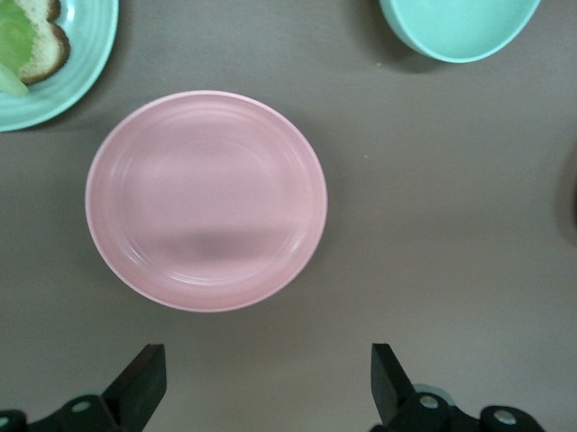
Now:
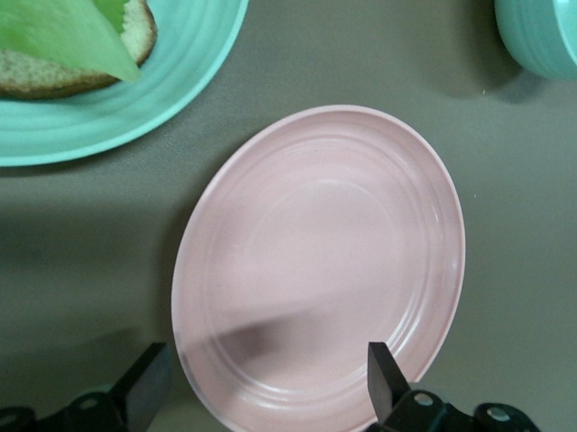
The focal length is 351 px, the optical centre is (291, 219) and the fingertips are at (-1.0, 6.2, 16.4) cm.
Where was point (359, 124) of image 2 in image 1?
[226, 101]
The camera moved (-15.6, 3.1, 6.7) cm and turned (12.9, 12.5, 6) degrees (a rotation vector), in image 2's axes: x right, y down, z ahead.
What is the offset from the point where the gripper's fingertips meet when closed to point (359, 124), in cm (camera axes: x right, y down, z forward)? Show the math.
Match in image 1: (226, 101)
Lens distortion: small
Corrected for the turn = (226, 101) rotated by (-12.9, -12.5, -6) degrees = (139, 191)
Shift in x = 139 - 359 = -220 px
Pixels from centre = 139 - 291 = -152 px
Depth = (focal length * move right - pixels from centre * move ahead) / shift = (351 * (-15.6) - (-152) * 6.7) / (-220) = (-5475.6 - (-1018.4)) / (-220) = -4457.2 / (-220) = 20.3 cm
Right of the camera = (x - centre x) * depth / focal length = (359 - 291) * 20.3 / 351 = 3.9 cm
Down from the camera = (y - centre y) * depth / focal length = (124 - 219) * 20.3 / 351 = -5.5 cm
Offset = (right, down, depth) - fingertips = (3.9, -5.5, 20.3) - (-1.0, 6.2, 16.4) = (4.9, -11.7, 3.9) cm
Is that point where the fingertips would close? no
